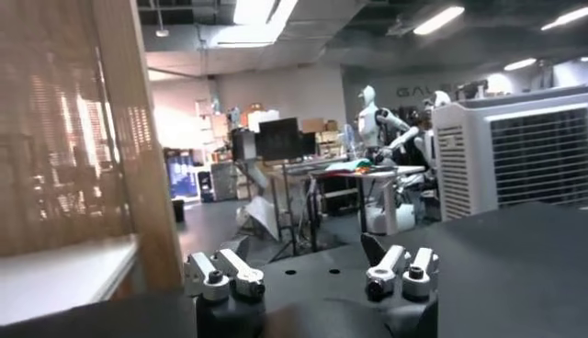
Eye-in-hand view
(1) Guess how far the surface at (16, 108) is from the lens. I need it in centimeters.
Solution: Roughly 111.3 centimeters.
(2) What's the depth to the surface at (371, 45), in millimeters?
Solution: Somewhere near 7324 millimeters.
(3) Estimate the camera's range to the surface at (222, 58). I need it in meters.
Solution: Approximately 6.467 meters.
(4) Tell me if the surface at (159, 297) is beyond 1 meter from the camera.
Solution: No
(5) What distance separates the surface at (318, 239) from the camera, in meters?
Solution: It's roughly 3.201 meters from the lens.
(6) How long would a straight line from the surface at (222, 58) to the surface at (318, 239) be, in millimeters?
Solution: Roughly 4868 millimeters in a straight line.
